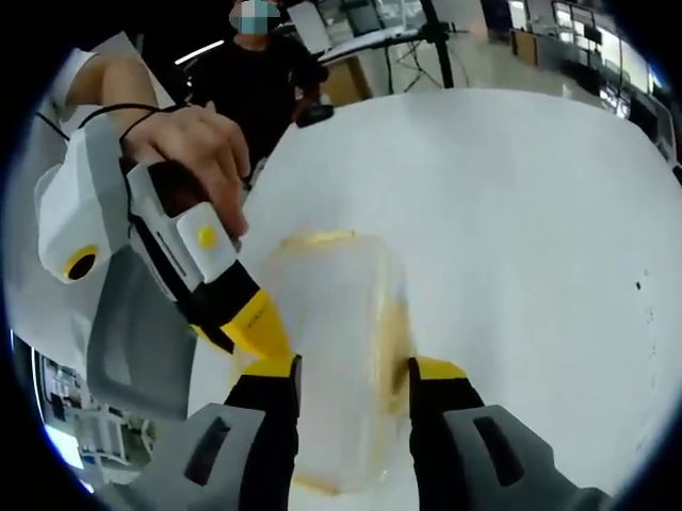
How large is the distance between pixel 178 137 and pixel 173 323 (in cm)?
32.2

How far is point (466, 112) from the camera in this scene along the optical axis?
1.012 feet

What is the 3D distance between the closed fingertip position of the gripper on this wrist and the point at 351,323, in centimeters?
7.6

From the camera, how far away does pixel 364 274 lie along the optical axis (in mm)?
223

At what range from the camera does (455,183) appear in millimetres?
238

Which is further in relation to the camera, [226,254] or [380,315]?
[380,315]

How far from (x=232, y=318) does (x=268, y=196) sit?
314 mm

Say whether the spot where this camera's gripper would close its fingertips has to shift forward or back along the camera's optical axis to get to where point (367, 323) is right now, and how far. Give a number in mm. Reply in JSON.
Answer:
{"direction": "forward", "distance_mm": 70}

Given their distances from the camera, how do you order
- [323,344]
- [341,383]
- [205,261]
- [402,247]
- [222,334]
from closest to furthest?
[205,261] < [222,334] < [341,383] < [323,344] < [402,247]

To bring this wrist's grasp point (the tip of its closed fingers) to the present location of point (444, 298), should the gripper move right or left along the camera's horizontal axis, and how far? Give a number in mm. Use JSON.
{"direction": "right", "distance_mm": 71}

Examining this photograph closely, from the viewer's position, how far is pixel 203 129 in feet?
0.281

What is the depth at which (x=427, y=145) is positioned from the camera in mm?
289

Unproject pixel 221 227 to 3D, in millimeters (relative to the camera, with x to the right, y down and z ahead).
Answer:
(-56, -14, 85)

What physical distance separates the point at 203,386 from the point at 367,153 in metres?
0.417

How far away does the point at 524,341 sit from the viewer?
0.138 m

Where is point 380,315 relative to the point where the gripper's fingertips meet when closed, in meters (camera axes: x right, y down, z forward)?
(0.016, -0.005, 0.069)

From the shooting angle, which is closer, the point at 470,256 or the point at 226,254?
the point at 226,254

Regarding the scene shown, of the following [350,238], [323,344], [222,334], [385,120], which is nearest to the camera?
[222,334]

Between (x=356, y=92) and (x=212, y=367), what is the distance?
1939mm

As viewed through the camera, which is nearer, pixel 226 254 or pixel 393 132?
pixel 226 254

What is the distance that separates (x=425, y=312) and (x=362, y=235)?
10.8 cm

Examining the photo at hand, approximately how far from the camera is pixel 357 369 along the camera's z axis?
180 mm

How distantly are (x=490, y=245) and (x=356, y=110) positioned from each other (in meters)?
0.421

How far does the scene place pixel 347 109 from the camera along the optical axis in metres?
0.450

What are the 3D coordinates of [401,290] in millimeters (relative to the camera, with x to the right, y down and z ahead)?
(46, 28, 200)

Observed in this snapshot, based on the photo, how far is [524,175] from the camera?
0.686ft

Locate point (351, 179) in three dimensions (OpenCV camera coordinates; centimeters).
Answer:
(0.1, -11.2, 30.2)
